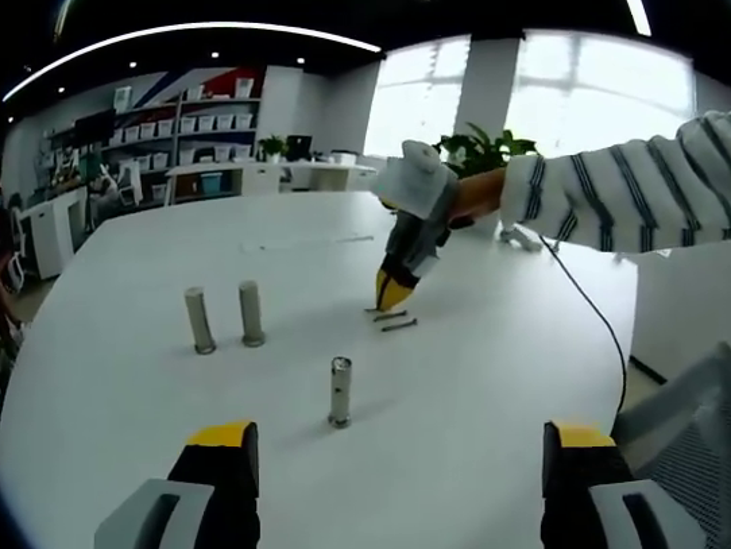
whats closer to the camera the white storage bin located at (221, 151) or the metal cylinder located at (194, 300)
The metal cylinder
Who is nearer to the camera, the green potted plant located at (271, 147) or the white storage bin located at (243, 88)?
The green potted plant
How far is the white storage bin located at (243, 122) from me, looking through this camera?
About 3.664 meters
